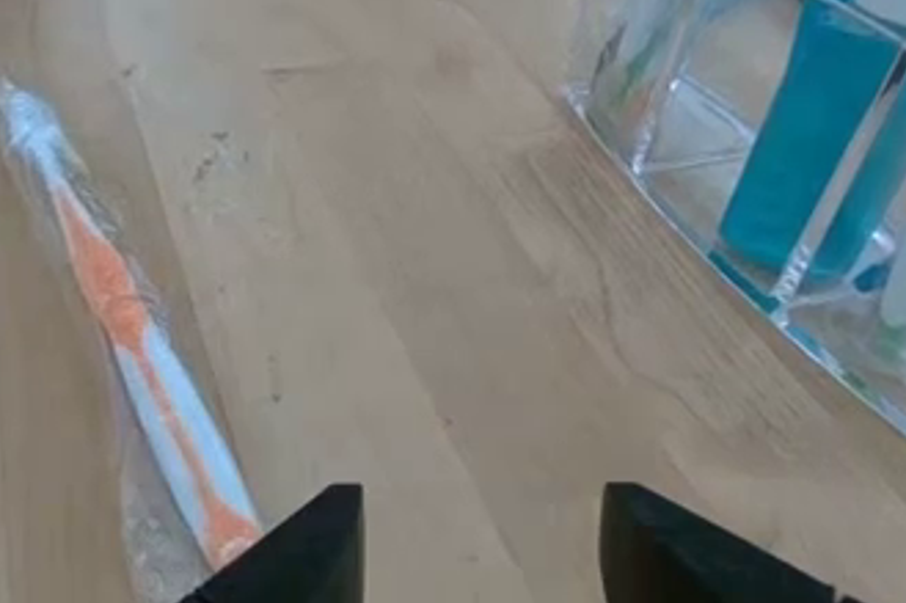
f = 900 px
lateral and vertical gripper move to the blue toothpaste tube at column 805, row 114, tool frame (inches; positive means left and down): -3.6, -1.5
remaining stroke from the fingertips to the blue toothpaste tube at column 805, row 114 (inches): 5.4
